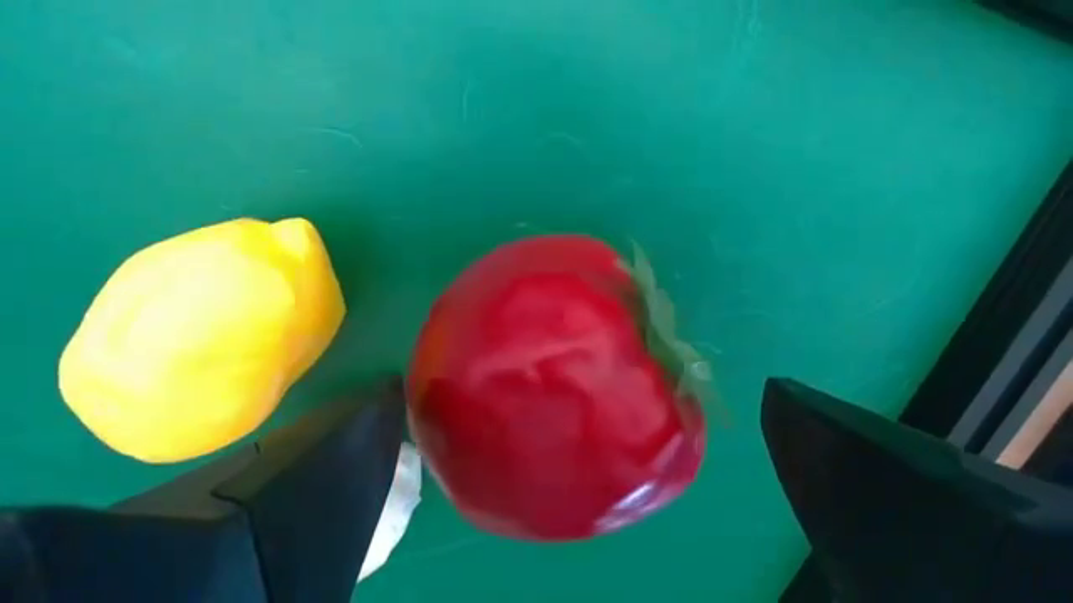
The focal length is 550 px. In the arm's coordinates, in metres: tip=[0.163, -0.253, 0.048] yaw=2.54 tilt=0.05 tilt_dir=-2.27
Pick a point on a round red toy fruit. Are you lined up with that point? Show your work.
Round red toy fruit: at (554, 389)
Where the gripper would land: (591, 398)
Error right in the image ≈ -0.008 m
Error up in the image ≈ 0.005 m
Image right, in the arm's axes = (cos(yaw), sin(yaw)) = (cos(2.54), sin(2.54)) = (-0.824, 0.566)
Image up, in the arm's axes = (-sin(yaw), cos(yaw)) = (-0.566, -0.824)
Move = error right × image right + error up × image up = -0.008 × (-0.824, 0.566) + 0.005 × (-0.566, -0.824) = (0.004, -0.009) m
Goal = tip + move = (0.163, -0.253) + (0.004, -0.009) = (0.167, -0.262) m
Length of the move = √(0.004² + (-0.009)²) = 0.010 m
Lined up (within 0.02 m)? 0.010 < 0.02, so yes
